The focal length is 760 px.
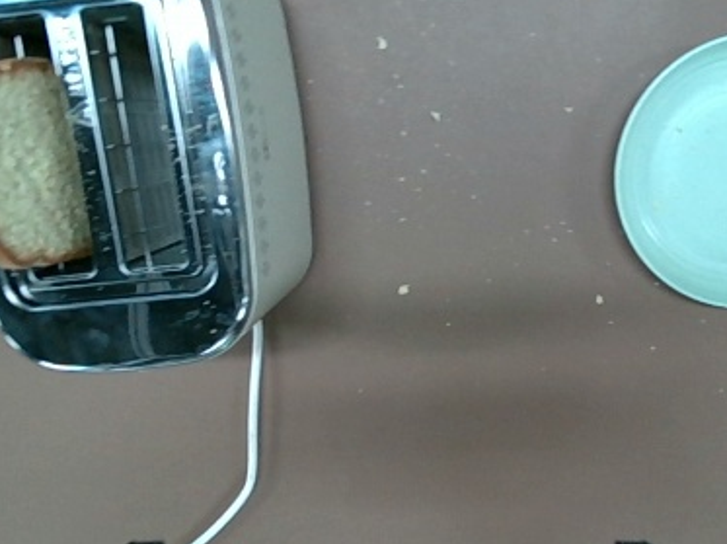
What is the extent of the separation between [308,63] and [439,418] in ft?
0.960

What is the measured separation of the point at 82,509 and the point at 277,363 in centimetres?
21.8

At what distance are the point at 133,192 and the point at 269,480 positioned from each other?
30.6 centimetres

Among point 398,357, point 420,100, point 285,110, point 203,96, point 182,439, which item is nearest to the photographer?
point 203,96

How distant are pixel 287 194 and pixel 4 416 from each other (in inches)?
13.27

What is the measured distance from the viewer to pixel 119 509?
25.97 inches

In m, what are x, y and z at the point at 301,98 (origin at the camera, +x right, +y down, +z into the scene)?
(-0.046, -0.129, 0.571)

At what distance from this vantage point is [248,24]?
1.472 feet

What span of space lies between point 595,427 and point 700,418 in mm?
84

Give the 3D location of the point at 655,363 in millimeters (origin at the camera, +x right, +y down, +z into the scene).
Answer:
(229, 72, 572)

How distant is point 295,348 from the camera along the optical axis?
0.610 meters

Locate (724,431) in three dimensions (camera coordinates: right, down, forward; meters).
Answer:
(0.287, 0.128, 0.575)

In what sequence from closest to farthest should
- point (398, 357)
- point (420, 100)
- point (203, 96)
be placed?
point (203, 96), point (420, 100), point (398, 357)

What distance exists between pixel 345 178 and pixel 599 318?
0.223m

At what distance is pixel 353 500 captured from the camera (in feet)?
2.065

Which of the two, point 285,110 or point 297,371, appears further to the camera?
point 297,371

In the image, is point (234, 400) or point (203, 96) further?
point (234, 400)

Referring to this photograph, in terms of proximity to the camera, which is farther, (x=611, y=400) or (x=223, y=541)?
(x=223, y=541)

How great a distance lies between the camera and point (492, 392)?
1.953 ft

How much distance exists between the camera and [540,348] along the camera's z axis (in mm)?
583

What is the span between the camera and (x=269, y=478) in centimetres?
63.6

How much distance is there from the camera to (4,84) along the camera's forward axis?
390 millimetres

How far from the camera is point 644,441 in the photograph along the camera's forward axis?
0.586 m
